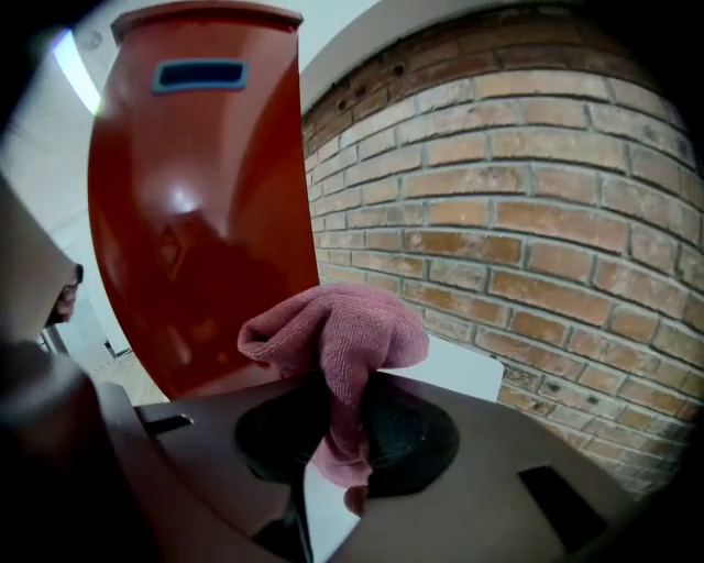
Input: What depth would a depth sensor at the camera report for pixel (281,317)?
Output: 92mm
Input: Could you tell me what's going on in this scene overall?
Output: A dusty-pink cloth is held at the tip of a gripper, seen through a round, wide-angle lens. Behind it stands a glossy red panel with a blue-rimmed slot near the top, next to a brick wall. A bright light glows at the upper left.
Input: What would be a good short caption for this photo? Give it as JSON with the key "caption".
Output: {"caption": "A gripper holding a pink cloth beside a glossy red panel and a brick wall"}
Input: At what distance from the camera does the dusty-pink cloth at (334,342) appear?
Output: 82mm
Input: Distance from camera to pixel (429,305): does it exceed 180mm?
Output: Yes
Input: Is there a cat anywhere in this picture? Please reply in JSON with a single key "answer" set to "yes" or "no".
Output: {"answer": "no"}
